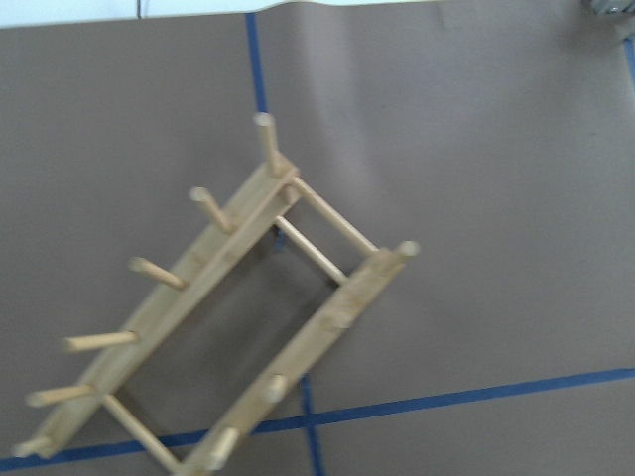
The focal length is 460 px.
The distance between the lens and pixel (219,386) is 43 centimeters.
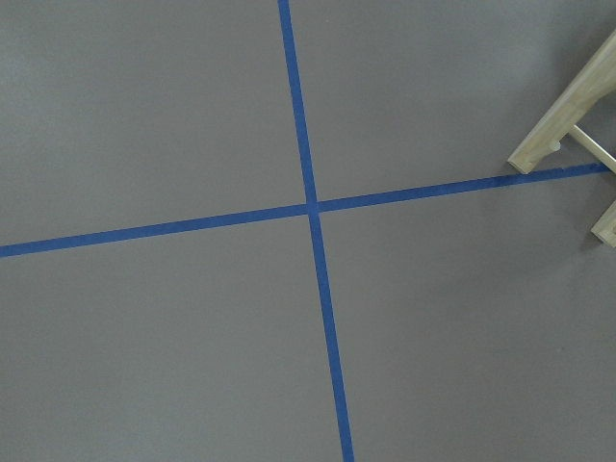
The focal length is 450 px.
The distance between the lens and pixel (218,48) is 44 centimeters.
